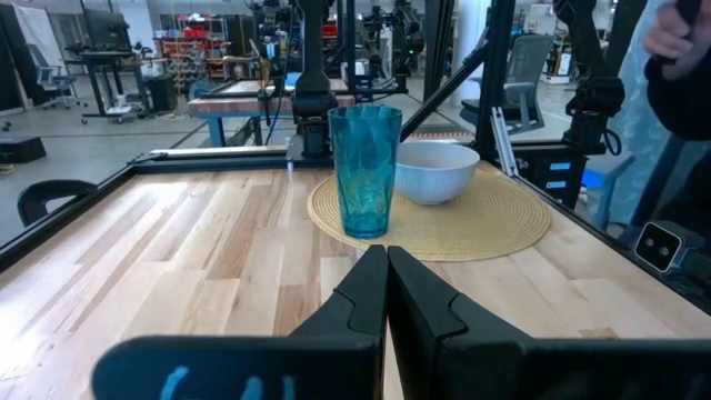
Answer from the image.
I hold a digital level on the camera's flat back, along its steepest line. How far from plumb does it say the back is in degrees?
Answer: 25
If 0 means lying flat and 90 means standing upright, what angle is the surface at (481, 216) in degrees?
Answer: 1
